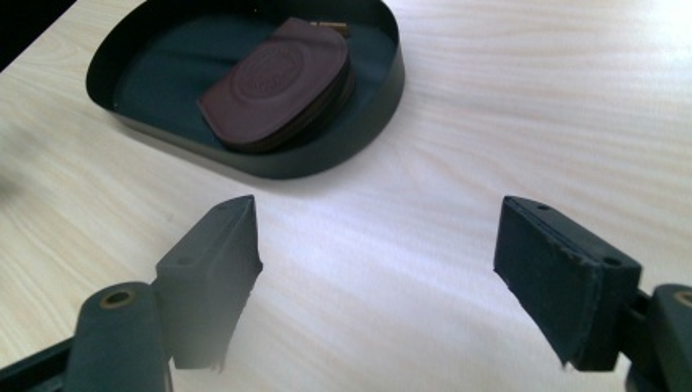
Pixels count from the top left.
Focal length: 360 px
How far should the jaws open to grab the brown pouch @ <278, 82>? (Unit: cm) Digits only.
10.6
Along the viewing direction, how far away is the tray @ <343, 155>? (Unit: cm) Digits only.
22.2
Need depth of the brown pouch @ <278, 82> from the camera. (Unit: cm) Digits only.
23.7
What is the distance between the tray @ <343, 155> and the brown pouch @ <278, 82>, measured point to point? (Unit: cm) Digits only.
6.9
